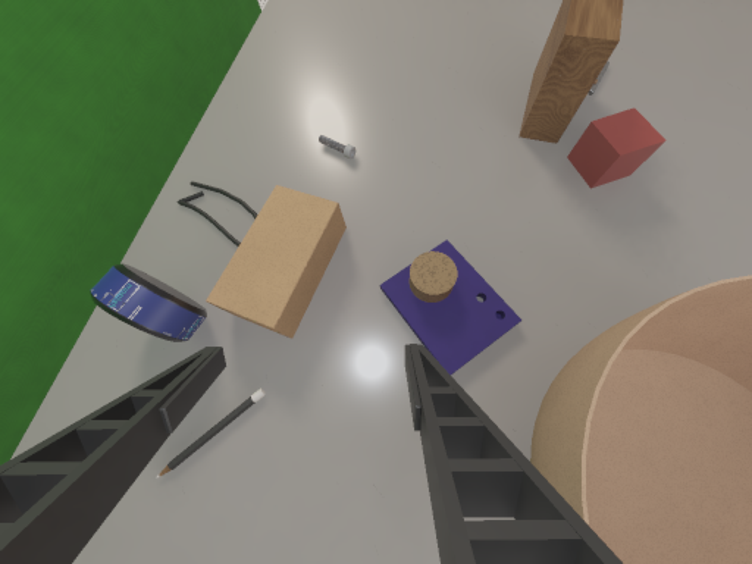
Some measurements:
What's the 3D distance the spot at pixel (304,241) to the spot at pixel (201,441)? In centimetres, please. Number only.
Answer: 19.8
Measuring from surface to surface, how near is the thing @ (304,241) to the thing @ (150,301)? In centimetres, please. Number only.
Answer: 1.1
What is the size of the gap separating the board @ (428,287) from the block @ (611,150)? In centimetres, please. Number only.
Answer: 17.0
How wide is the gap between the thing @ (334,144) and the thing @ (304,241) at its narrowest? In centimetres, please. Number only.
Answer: 8.9
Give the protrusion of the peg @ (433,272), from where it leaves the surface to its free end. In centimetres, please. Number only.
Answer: 2.4
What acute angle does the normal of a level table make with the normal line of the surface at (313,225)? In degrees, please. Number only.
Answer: 0
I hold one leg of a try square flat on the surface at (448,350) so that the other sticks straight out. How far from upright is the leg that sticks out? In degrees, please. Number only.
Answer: 0
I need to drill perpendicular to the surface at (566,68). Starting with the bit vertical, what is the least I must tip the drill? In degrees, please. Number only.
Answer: 90
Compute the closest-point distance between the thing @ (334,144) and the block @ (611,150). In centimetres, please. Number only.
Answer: 24.9
